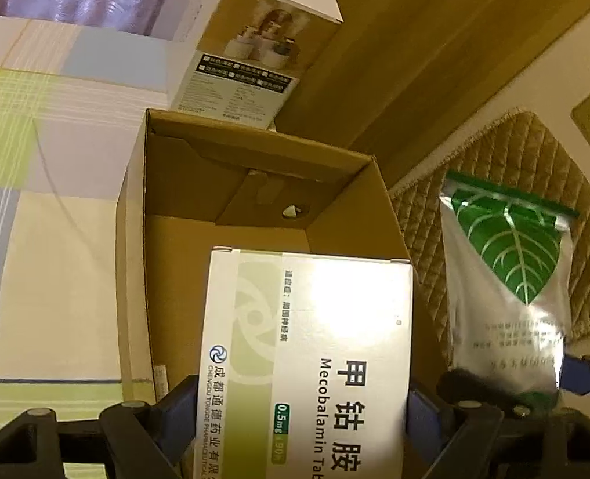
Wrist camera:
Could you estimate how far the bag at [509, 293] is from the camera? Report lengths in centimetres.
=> 17.9
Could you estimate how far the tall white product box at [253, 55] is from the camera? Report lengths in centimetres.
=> 43.1
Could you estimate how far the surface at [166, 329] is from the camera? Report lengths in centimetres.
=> 34.4
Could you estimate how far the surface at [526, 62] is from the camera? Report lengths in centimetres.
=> 70.3
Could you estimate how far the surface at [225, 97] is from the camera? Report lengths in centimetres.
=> 47.2
